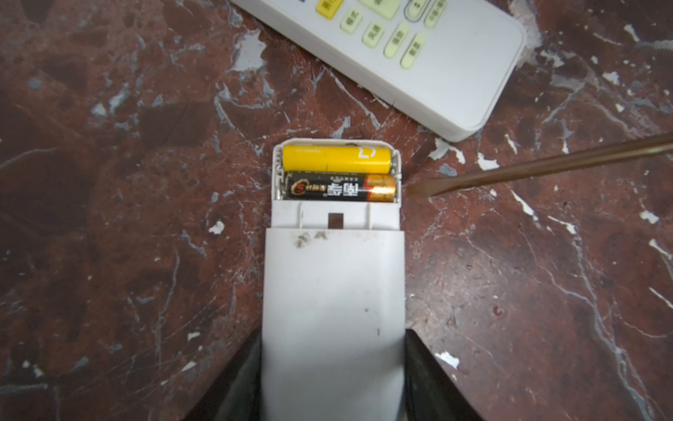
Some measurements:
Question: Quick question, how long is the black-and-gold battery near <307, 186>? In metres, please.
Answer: 0.042 metres

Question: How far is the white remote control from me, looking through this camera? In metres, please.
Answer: 0.098 metres

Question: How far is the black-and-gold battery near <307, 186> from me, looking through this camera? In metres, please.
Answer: 0.091 metres

